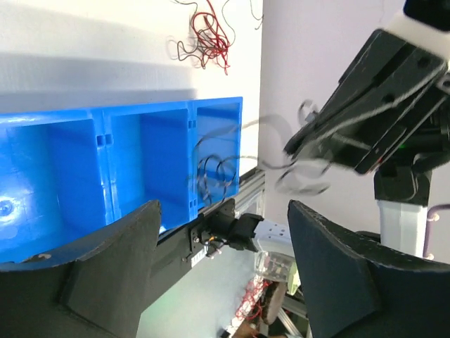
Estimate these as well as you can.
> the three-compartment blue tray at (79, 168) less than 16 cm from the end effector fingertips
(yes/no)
No
